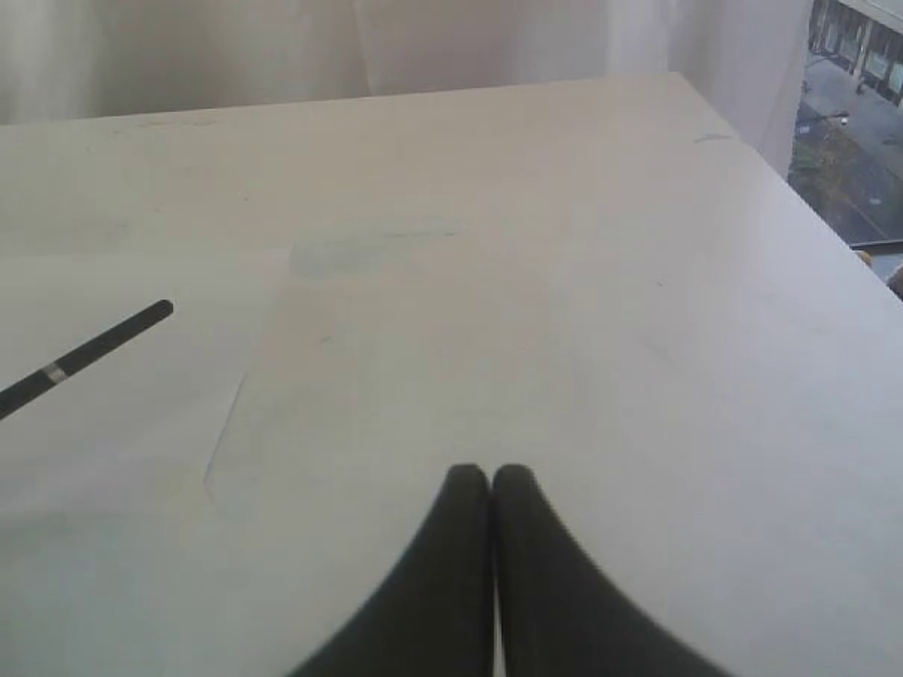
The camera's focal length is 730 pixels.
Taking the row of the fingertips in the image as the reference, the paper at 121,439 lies above it.
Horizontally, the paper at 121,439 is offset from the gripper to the left.
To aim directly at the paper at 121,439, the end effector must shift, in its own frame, down.
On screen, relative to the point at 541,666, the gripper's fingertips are higher.
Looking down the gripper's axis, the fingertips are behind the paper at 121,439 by 8.3 in.
